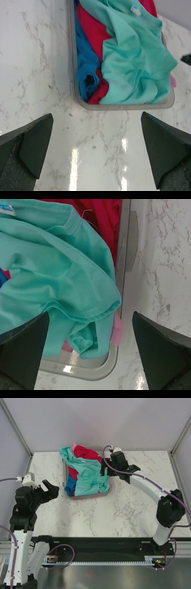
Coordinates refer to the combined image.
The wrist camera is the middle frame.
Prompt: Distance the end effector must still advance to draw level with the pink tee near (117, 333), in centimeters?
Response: 1.8 centimeters.

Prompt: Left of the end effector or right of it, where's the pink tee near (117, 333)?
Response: Right.

